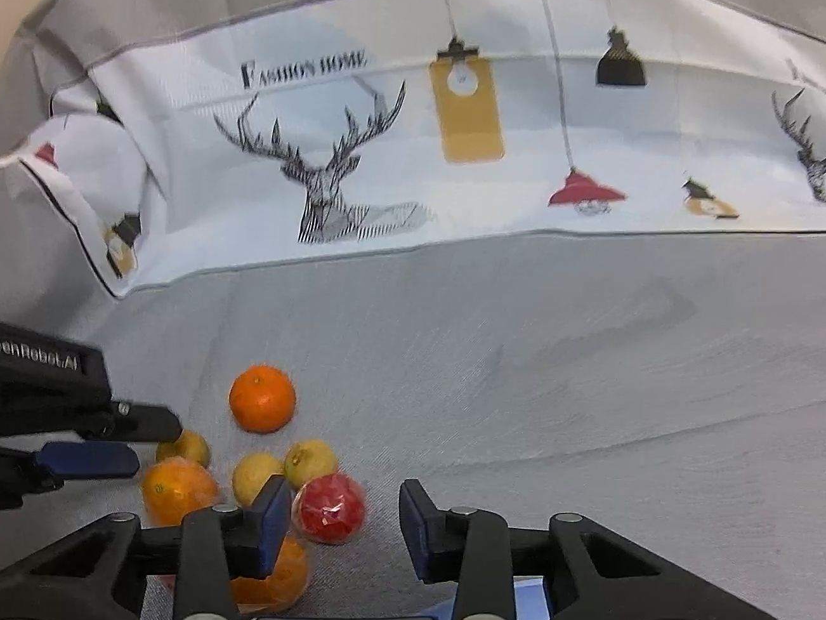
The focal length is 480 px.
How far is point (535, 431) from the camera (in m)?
0.232
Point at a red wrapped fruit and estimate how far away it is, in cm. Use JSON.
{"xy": [330, 509], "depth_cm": 20.0}
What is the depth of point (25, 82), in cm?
44.1
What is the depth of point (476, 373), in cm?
26.8
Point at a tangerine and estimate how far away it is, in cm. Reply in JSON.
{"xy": [263, 398], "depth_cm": 25.4}
